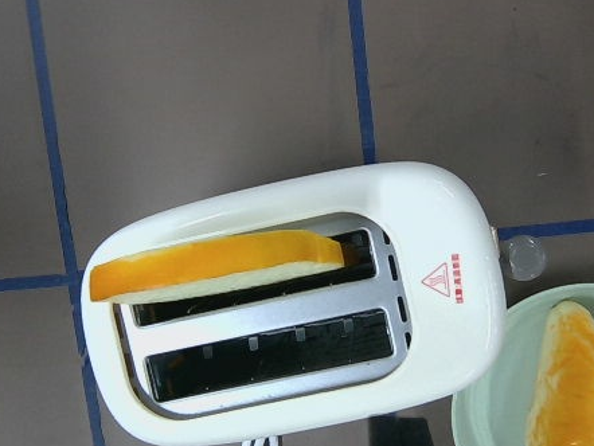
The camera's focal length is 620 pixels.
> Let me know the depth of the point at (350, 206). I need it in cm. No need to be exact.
31 centimeters
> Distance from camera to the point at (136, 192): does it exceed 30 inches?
nope
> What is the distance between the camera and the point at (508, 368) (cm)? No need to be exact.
46 centimeters
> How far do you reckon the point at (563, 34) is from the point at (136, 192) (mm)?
341 millimeters
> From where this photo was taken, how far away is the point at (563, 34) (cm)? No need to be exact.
43 centimeters
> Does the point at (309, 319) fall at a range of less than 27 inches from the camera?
yep
